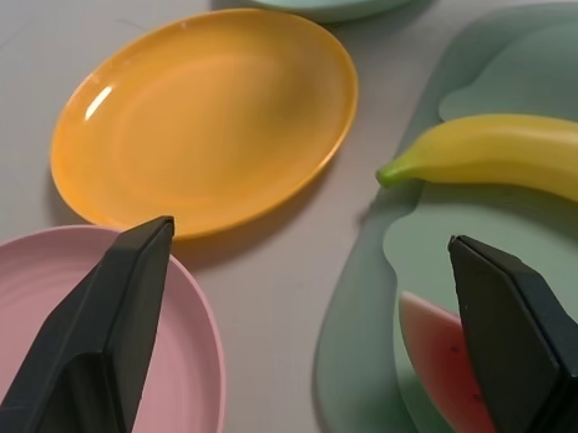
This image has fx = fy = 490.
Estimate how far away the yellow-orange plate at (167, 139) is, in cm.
31.1
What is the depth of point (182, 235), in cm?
26.3
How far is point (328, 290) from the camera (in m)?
0.249
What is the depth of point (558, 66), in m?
0.289
